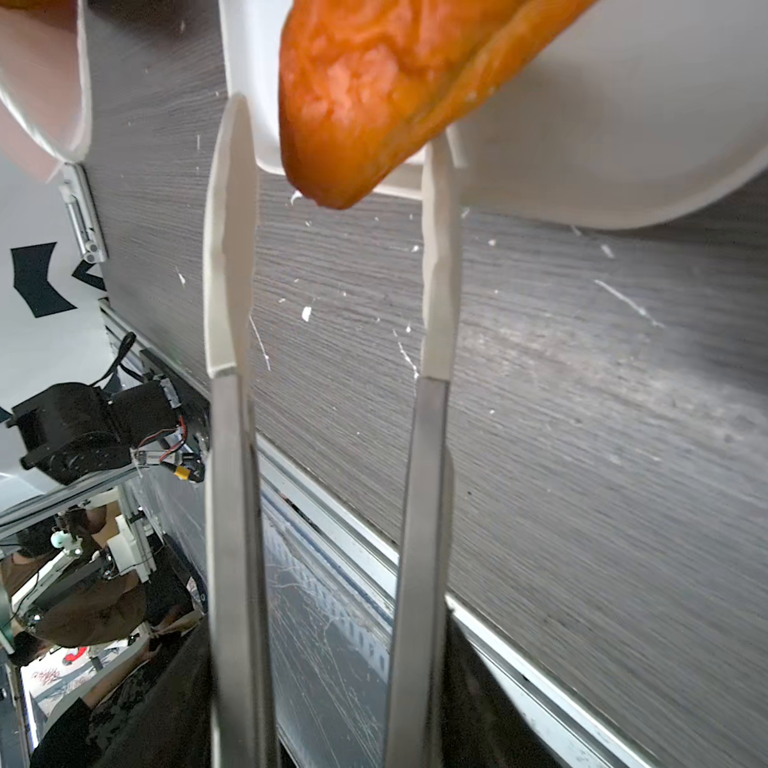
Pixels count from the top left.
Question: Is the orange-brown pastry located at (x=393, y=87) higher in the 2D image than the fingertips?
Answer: Yes

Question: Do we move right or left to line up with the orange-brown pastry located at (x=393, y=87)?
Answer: Right

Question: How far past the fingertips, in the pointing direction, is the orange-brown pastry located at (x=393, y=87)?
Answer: 1.5 in

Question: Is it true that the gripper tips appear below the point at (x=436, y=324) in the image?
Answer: Yes

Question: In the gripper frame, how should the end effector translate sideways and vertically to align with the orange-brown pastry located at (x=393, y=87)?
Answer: Right 0.5 in; up 3.9 in

